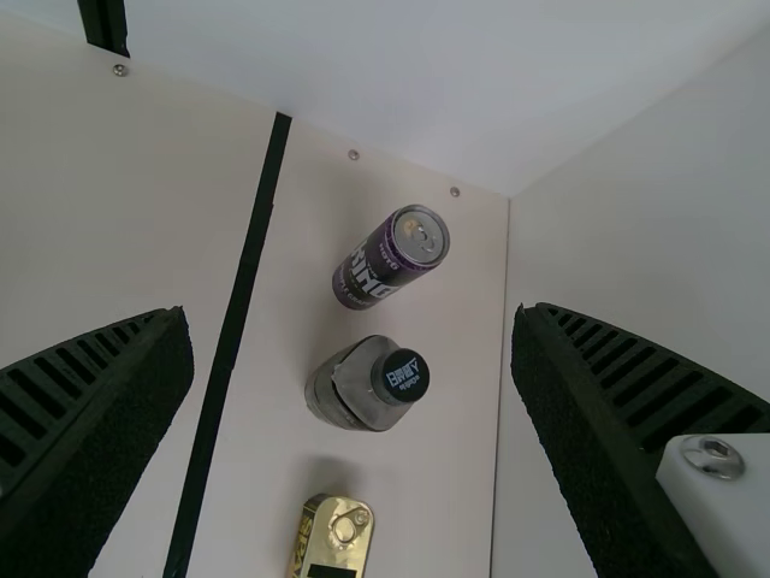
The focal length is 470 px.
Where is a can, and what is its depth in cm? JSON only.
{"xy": [407, 246], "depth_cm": 38.1}
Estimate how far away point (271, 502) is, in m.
0.428
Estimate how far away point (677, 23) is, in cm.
38.5
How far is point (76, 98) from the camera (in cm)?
45.4
